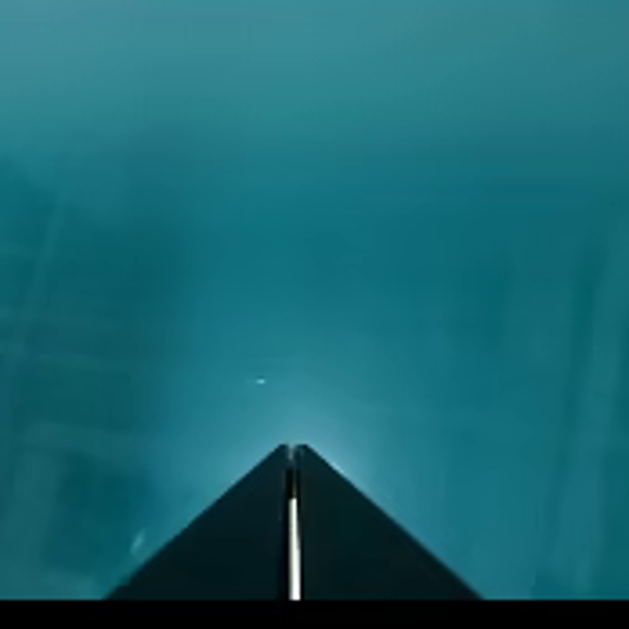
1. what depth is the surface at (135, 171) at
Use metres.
0.526
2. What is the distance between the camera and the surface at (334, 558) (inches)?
4.6
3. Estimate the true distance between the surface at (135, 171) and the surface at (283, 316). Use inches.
5.6
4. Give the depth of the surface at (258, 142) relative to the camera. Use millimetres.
504
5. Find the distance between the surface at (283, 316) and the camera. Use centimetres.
47.4
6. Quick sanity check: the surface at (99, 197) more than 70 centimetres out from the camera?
No.
